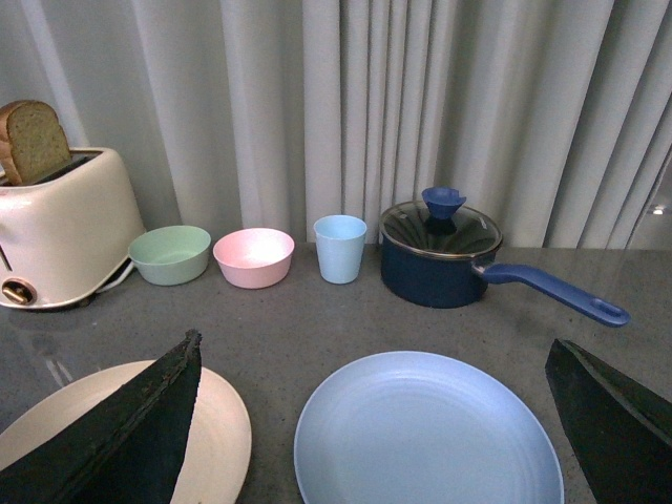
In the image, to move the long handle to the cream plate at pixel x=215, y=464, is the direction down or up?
down
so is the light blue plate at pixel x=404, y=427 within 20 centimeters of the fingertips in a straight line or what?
no
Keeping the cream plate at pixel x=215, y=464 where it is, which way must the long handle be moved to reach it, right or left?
left
